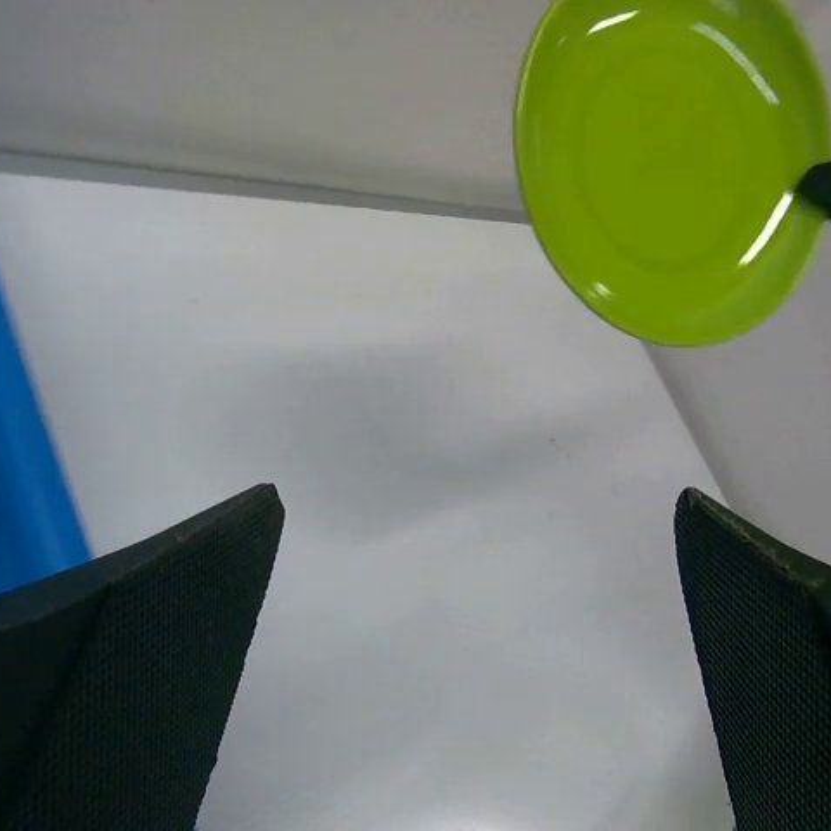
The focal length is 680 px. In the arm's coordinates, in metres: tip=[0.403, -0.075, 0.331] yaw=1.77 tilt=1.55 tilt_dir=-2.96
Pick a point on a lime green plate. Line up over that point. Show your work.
Lime green plate: pixel (676, 120)
Going straight down, the gripper lands at: (99, 743)
Gap right in the image ≈ 0.073 m
Gap up in the image ≈ 0.196 m
Image right, in the arm's axes = (cos(yaw), sin(yaw)) = (cos(1.77), sin(1.77)) = (-0.198, 0.980)
Image up, in the arm's axes = (-sin(yaw), cos(yaw)) = (-0.980, -0.198)
Move = gap right * image right + gap up * image up = 0.073 * (-0.198, 0.980) + 0.196 * (-0.980, -0.198) = (-0.207, 0.033) m
Goal = tip + move = (0.403, -0.075) + (-0.207, 0.033) = (0.196, -0.042) m
Distance to move = sqrt((-0.207)^2 + 0.033^2) = 0.210 m
Already lined up (within 0.02 m)? 0.210 >= 0.02, so no
